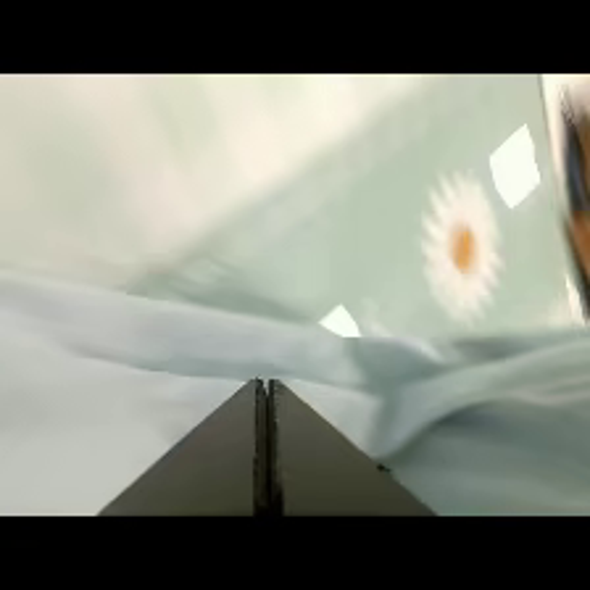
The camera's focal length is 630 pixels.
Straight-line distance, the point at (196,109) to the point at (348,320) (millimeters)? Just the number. 186
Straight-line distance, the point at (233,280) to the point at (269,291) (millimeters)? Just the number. 30
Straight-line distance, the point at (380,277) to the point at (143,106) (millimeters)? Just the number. 222
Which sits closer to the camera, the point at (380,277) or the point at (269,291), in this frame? point at (269,291)
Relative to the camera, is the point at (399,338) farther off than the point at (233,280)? yes
